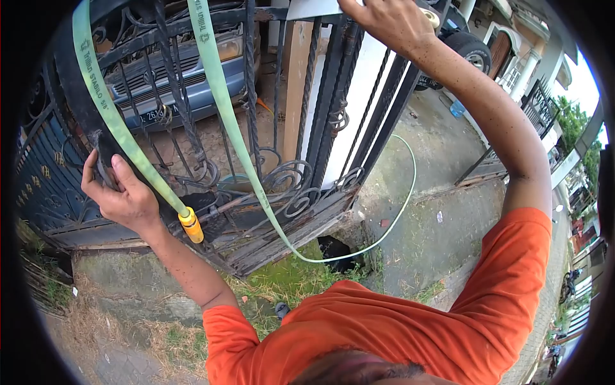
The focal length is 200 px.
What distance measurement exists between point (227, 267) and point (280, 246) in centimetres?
36.7

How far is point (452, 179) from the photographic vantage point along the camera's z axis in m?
2.024

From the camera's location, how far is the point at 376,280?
1445 mm

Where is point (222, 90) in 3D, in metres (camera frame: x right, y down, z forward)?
(-0.108, -0.121, 0.191)

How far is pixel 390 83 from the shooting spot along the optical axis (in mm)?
573

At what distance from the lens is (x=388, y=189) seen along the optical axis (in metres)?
1.730

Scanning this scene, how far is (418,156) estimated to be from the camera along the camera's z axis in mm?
1971

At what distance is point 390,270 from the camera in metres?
1.497

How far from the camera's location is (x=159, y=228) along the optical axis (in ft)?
0.638

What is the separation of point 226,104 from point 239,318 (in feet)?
1.146

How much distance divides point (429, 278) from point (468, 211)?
43.05 inches

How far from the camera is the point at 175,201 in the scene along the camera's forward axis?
24.8 cm

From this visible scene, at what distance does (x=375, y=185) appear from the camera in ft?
5.589

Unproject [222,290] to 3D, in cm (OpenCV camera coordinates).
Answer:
(-18.4, 19.6, 33.0)

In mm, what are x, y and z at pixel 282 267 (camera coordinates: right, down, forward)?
(-250, 583, 1443)
